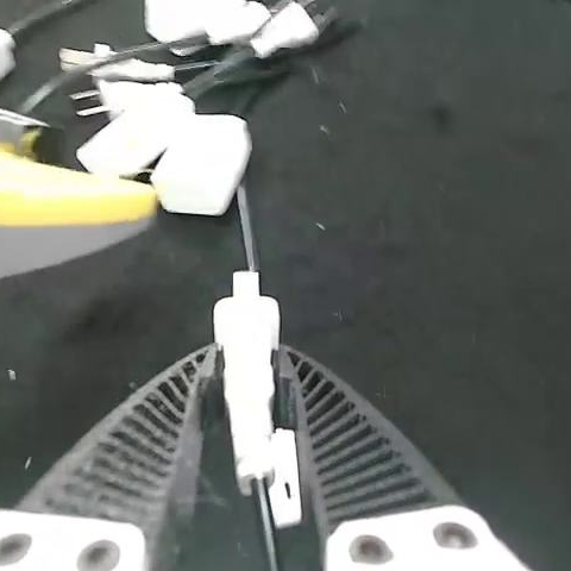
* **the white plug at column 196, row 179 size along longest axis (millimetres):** 52
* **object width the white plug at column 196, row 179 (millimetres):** 35
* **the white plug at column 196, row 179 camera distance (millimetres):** 231
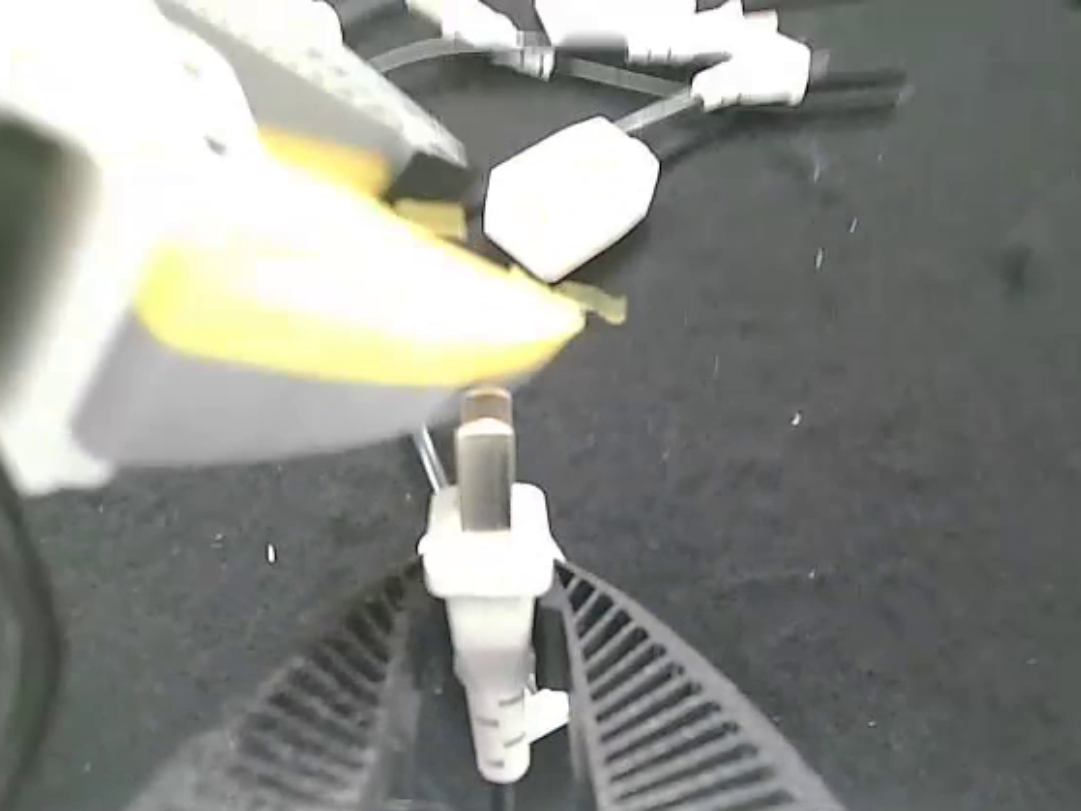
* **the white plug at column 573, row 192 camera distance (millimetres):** 253
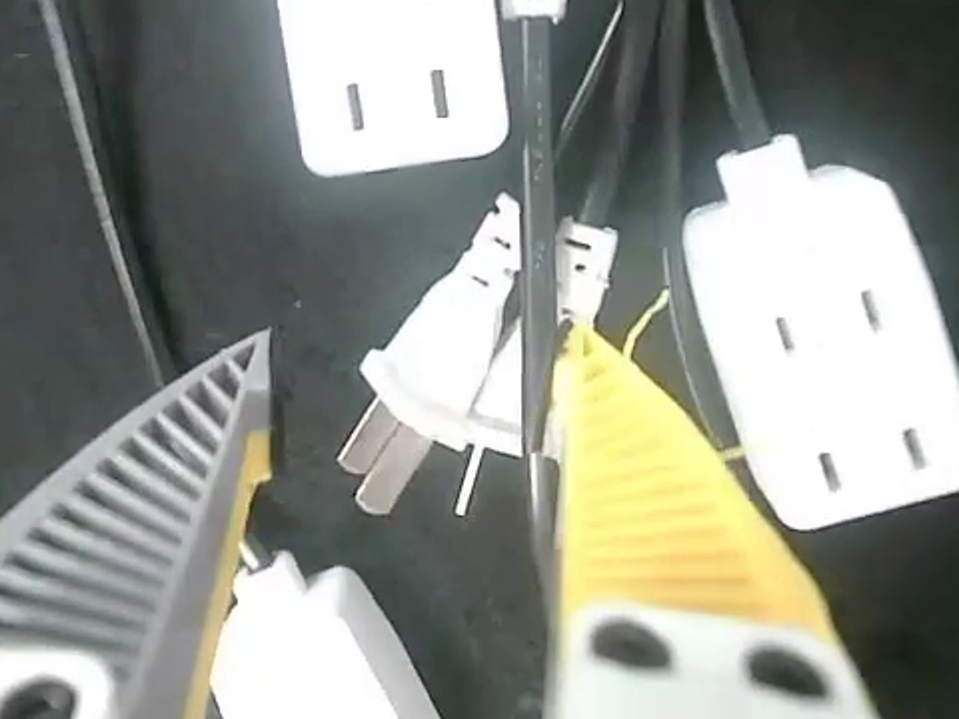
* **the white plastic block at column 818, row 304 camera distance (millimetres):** 131
